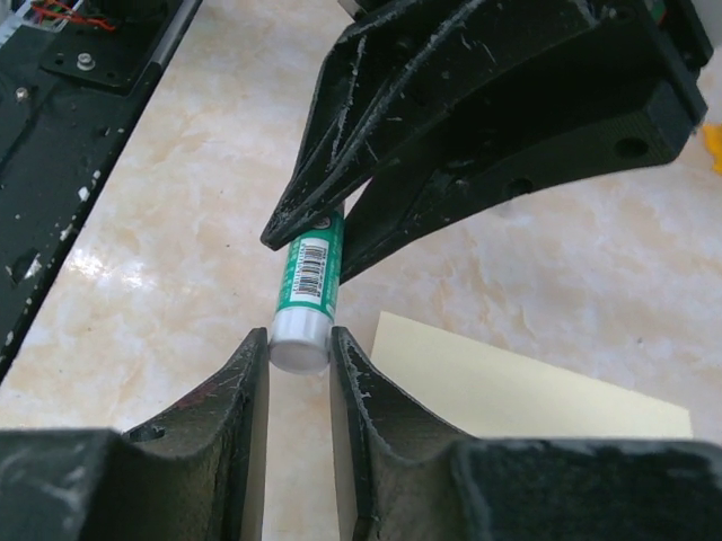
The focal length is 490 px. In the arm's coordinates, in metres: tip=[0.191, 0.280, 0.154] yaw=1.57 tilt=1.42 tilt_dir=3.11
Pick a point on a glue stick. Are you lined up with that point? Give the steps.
Glue stick: pixel (302, 324)
Going straight down, the gripper lands at: (302, 341)
Offset right in the picture ≈ -0.001 m
Offset up in the picture ≈ 0.002 m
Picture right, in the arm's axes = (cos(yaw), sin(yaw)) = (cos(1.57), sin(1.57)) = (0.001, 1.000)
Picture up, in the arm's axes = (-sin(yaw), cos(yaw)) = (-1.000, 0.001)
Move = offset right · picture right + offset up · picture up = -0.001 · (0.001, 1.000) + 0.002 · (-1.000, 0.001) = (-0.002, -0.001) m
Target = tip + move = (0.191, 0.280) + (-0.002, -0.001) = (0.189, 0.279) m
Length of the move = √((-0.002)² + (-0.001)²) = 0.002 m
Lined up (within 0.02 m)? 0.002 < 0.02, so yes
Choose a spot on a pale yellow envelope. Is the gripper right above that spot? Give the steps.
Pale yellow envelope: pixel (502, 395)
Going straight down, the gripper lands at: (302, 341)
Offset right in the picture ≈ 0.158 m
Offset up in the picture ≈ 0.034 m, ignoring height (the point only appears below the landing spot because of the viewpoint)
Picture right, in the arm's axes = (cos(yaw), sin(yaw)) = (cos(1.57), sin(1.57)) = (0.001, 1.000)
Picture up, in the arm's axes = (-sin(yaw), cos(yaw)) = (-1.000, 0.001)
Move = offset right · picture right + offset up · picture up = 0.158 · (0.001, 1.000) + 0.034 · (-1.000, 0.001) = (-0.034, 0.158) m
Target = tip + move = (0.191, 0.280) + (-0.034, 0.158) = (0.157, 0.438) m
Length of the move = √((-0.034)² + 0.158²) = 0.162 m
Lined up (within 0.02 m)? 0.162 ≥ 0.02, so no
